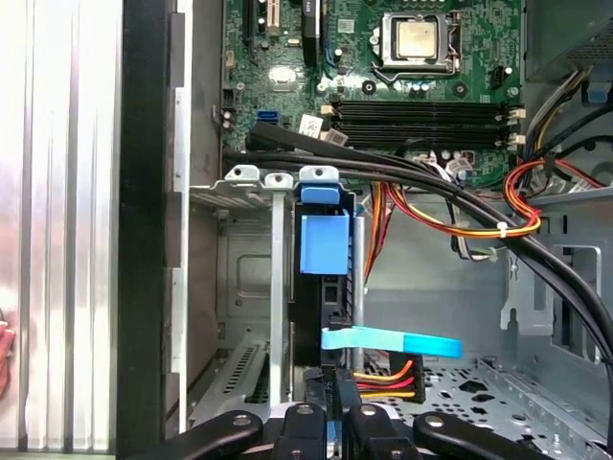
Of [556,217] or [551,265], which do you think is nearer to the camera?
[551,265]

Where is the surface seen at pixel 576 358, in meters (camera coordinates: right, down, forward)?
(0.176, 0.081, 0.244)

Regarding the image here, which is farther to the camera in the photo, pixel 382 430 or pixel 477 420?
pixel 477 420

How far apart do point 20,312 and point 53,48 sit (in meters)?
0.235

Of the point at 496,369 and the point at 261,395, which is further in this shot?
the point at 496,369

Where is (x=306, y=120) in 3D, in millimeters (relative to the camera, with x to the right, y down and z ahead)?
(0, -73, 242)

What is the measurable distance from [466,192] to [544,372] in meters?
0.151

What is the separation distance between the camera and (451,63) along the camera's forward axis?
309 millimetres

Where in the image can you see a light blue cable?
(393, 340)

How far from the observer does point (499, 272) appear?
32.7 cm

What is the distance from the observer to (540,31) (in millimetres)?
301

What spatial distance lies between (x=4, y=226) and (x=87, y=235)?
75 millimetres

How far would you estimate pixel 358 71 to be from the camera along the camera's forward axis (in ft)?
1.023

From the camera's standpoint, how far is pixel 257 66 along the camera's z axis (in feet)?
1.014

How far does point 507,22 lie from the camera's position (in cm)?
31.2

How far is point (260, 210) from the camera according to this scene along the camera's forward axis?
32.3cm

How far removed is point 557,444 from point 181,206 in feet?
0.750

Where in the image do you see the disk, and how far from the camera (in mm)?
(324, 249), 169 mm

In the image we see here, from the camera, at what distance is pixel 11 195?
1.082 ft
